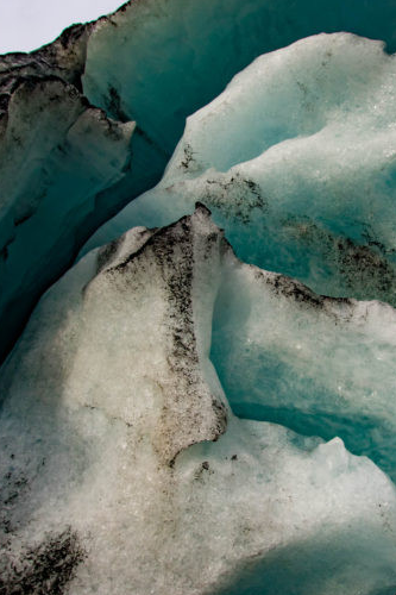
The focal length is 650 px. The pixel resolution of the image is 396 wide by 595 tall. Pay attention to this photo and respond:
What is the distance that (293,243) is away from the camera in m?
2.14

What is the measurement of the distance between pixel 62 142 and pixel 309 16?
1183 mm

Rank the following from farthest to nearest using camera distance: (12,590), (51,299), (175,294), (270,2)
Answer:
1. (270,2)
2. (51,299)
3. (175,294)
4. (12,590)

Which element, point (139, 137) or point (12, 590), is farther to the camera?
point (139, 137)

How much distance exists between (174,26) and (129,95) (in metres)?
0.33

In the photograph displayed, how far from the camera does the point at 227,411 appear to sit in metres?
1.53

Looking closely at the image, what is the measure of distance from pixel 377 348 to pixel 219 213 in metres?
0.71

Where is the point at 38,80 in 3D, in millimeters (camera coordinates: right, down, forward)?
(-431, -591, 1828)

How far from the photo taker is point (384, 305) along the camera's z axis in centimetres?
169

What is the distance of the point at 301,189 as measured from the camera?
210 centimetres

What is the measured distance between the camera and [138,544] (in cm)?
139

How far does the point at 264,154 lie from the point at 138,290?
783 mm

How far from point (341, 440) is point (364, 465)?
88mm

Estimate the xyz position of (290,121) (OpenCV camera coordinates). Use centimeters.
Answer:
(33, -61, 227)

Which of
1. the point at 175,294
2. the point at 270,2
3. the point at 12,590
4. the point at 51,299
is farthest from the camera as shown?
the point at 270,2

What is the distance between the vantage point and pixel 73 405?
1673 mm

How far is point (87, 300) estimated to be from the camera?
1795 millimetres

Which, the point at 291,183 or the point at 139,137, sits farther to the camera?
the point at 139,137

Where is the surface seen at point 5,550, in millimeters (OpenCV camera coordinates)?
(-405, 536, 1384)

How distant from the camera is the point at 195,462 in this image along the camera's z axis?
1451 millimetres

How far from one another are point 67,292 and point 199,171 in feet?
2.11

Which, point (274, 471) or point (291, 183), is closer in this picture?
point (274, 471)

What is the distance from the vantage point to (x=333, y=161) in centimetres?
208
